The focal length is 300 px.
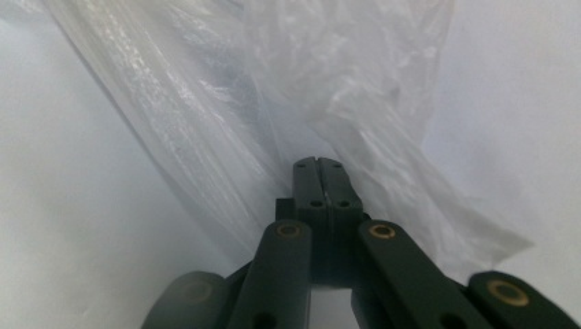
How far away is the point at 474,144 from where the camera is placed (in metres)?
0.133

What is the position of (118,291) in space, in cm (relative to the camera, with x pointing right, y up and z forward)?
(-5.8, -4.3, 10.0)

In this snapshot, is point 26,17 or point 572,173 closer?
point 26,17

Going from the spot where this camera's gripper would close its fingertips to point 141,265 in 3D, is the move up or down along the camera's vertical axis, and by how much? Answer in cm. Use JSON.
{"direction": "down", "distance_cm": 2.9}

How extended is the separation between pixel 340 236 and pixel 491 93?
0.343ft

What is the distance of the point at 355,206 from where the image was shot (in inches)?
3.04

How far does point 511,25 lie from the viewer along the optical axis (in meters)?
0.128

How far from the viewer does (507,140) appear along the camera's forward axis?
0.130 meters

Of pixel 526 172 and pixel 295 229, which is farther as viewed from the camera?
pixel 526 172

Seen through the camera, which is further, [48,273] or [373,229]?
[48,273]

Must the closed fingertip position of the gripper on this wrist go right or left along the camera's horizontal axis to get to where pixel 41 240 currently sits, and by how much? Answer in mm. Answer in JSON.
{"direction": "left", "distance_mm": 89}

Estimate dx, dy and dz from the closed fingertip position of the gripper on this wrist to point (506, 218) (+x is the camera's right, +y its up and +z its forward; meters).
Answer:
(0.077, -0.015, 0.005)

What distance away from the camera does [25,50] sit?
10.0 cm

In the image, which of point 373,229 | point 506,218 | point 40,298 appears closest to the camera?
point 373,229

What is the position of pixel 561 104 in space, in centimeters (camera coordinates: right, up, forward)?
(11.7, 2.6, 12.8)

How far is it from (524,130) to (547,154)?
0.55 inches

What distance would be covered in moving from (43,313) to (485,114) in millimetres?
184

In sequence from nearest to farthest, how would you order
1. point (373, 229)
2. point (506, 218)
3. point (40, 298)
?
point (373, 229) → point (40, 298) → point (506, 218)

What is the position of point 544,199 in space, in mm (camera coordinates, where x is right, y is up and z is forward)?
(111, -16, 129)

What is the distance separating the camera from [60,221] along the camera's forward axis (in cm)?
9.7

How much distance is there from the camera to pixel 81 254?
0.322 feet

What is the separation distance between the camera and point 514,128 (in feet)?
0.422

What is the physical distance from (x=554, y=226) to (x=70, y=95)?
0.659 feet

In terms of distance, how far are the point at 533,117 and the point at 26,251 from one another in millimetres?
198

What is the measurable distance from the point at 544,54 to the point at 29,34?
0.659 feet

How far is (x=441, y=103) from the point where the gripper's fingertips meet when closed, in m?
0.061

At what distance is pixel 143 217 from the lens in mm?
109
